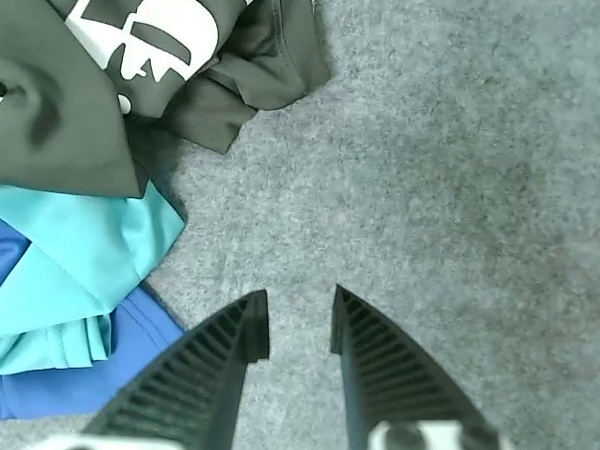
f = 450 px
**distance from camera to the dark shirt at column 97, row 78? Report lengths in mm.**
188 millimetres.

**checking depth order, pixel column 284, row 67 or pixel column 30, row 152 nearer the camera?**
Pixel column 30, row 152.

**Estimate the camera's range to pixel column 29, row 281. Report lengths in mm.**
215 millimetres.

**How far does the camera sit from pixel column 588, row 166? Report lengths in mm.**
238 millimetres.

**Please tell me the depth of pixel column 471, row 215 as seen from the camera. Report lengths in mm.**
240 millimetres.

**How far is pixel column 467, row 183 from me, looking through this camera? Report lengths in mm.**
240 millimetres.

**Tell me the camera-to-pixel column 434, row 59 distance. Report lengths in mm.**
237 millimetres.

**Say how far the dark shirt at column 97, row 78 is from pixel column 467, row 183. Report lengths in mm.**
186 millimetres.

